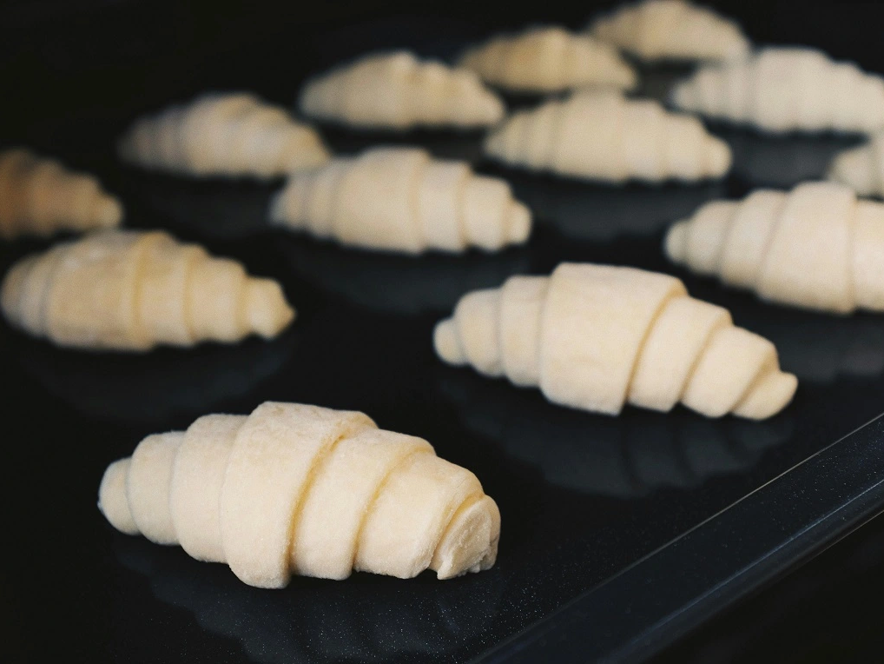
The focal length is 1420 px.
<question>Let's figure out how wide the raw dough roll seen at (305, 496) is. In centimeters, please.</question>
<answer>5.0 centimeters.</answer>
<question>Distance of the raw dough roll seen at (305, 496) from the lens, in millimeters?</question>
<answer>392 millimeters.</answer>
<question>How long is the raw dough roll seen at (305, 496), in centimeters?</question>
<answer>11.0 centimeters.</answer>
